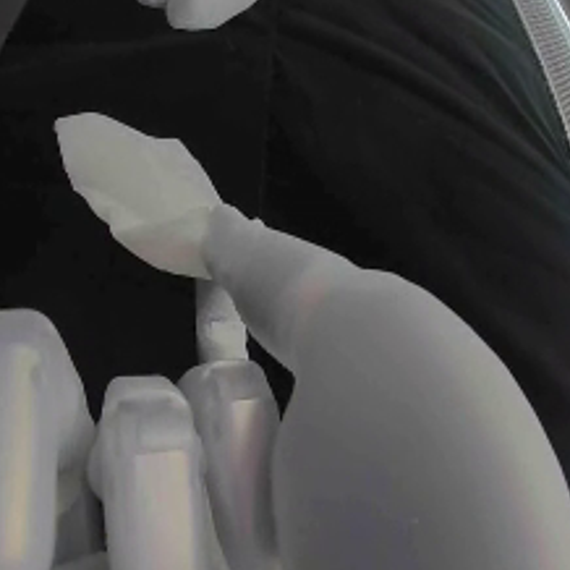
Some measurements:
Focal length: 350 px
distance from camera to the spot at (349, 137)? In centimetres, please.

76.9 centimetres

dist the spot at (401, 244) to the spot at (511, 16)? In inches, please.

63.5 inches

